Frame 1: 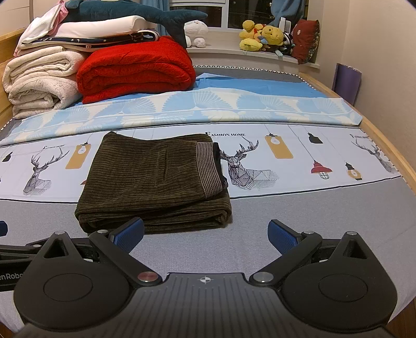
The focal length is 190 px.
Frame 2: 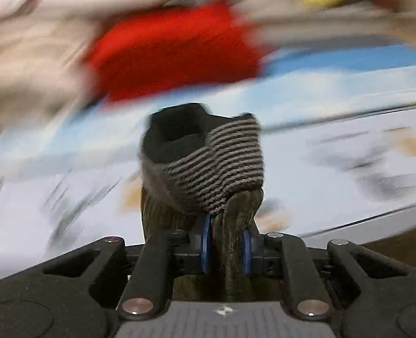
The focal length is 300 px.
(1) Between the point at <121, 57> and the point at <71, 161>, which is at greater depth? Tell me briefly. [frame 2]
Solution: Looks like the point at <121, 57>.
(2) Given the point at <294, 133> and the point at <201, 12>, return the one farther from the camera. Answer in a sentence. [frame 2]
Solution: I think the point at <201, 12>.
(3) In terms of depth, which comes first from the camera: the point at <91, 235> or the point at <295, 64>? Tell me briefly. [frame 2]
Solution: the point at <91, 235>
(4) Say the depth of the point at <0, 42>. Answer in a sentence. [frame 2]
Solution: I'd estimate 84.9 cm.
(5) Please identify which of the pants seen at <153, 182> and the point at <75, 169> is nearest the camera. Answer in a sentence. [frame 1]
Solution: The pants seen at <153, 182> are nearer.
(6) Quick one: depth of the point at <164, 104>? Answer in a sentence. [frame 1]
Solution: The depth is 77.9 cm.
